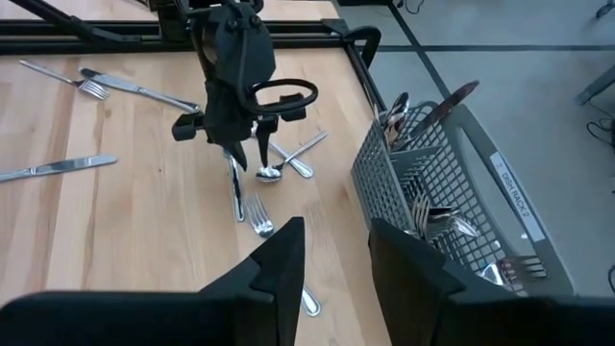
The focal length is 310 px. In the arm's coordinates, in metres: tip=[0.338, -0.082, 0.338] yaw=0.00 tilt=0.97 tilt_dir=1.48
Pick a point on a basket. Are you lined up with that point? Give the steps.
Basket: at (452, 192)
Where the gripper would land if lowered straight down: (284, 341)
Gap right in the picture ≈ 0.208 m
Gap up in the picture ≈ 0.164 m
Picture right, in the arm's axes = (cos(yaw), sin(yaw)) = (cos(0.00), sin(0.00)) = (1.000, 0.000)
Picture up, in the arm's axes = (-sin(yaw), cos(yaw)) = (0.000, 1.000)
Move = gap right × picture right + gap up × picture up = 0.208 × (1.000, 0.000) + 0.164 × (0.000, 1.000) = (0.208, 0.164) m
Goal = tip + move = (0.338, -0.082) + (0.208, 0.164) = (0.546, 0.082) m
Length of the move = √(0.208² + 0.164²) = 0.265 m
Lined up (within 0.02 m)? 0.265 ≥ 0.02, so no
